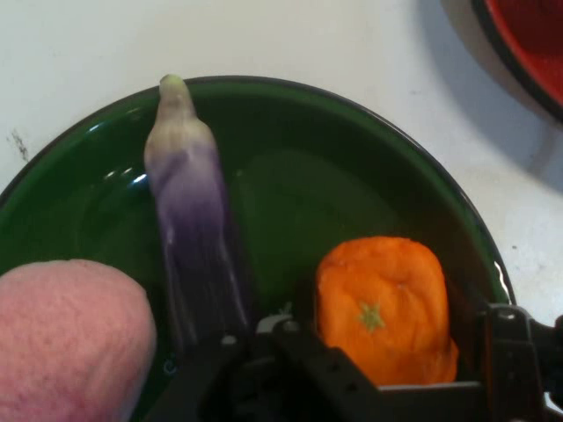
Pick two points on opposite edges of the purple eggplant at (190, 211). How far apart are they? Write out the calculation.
Real span ≈ 2.8 cm
Opposite edges: (157, 217), (226, 205)
Span in pixels = √((226 - 157)² + (217 - 205)²) = 70 px
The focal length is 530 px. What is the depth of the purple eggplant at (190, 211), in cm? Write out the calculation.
Depth = focal length × real span / span in pixels = 530 × 2.8 / 70 = 21.2 cm
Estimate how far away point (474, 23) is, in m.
0.252
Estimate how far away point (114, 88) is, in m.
0.254
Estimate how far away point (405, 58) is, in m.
0.250
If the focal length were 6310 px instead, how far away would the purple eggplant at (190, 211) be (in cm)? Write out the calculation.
Depth = focal length × real span / span in pixels = 6310 × 2.8 / 70 = 252.4 cm
